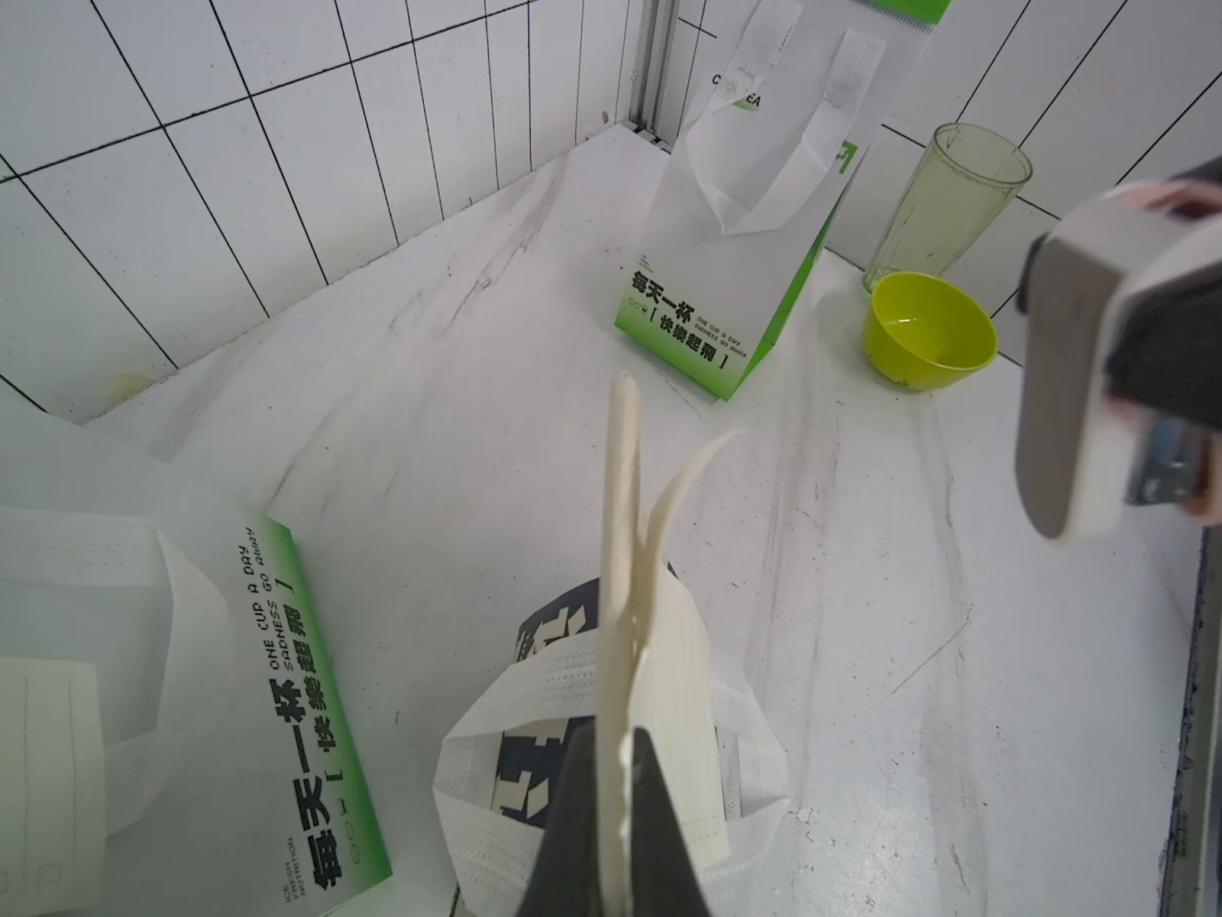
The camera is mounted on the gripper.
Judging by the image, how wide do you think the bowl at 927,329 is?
A gripper closing on the bowl at 927,329 needs an opening of about 0.117 m.
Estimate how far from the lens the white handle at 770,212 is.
Along the camera's viewing axis, the white handle at 770,212 is 0.340 m out.
